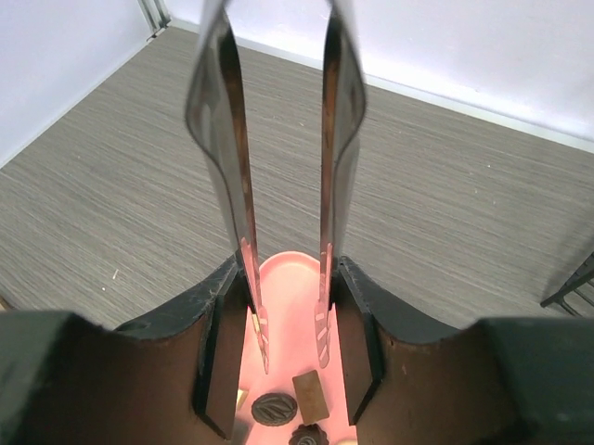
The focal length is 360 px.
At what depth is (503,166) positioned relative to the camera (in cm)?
39.6

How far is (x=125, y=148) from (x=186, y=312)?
432mm

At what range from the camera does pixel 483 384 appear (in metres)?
0.038

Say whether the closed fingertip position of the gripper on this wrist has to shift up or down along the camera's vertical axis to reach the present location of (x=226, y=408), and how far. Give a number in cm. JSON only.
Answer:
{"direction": "down", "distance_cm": 3.5}

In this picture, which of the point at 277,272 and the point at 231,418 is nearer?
the point at 231,418

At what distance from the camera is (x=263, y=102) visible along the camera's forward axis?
47.9cm

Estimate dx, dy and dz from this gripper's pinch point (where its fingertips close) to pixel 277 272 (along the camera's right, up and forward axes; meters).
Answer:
(-0.018, -0.030, 0.200)

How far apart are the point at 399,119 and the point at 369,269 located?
20.4cm

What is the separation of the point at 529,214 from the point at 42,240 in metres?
0.517

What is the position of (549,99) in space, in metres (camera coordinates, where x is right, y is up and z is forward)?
(0.291, 0.142, 0.417)

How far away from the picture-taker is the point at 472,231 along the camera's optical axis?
1.180 feet

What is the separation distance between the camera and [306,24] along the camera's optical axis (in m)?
0.507

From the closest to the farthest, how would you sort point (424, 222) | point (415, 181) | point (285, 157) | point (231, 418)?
point (231, 418) < point (424, 222) < point (415, 181) < point (285, 157)

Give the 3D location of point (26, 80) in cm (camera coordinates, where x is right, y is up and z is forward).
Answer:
(-38.0, 19.8, 50.2)

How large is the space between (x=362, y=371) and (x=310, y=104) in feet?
1.396

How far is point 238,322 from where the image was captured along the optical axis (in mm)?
117

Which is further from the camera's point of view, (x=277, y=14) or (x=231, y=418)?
(x=277, y=14)

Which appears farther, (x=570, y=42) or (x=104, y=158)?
(x=104, y=158)

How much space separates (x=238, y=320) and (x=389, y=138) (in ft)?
1.180

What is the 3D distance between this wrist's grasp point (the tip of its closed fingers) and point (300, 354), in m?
0.187

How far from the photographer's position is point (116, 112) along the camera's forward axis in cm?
49.3

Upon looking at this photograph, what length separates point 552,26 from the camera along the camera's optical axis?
36.1cm

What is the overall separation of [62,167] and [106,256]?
0.514 feet

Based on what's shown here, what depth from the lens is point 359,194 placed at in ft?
1.288

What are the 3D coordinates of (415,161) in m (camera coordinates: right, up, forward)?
(0.132, 0.068, 0.409)

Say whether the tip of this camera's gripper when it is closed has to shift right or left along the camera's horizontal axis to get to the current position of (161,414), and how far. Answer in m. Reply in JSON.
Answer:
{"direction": "left", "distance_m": 0.021}

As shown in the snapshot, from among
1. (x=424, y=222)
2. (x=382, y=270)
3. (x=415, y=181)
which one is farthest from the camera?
(x=415, y=181)
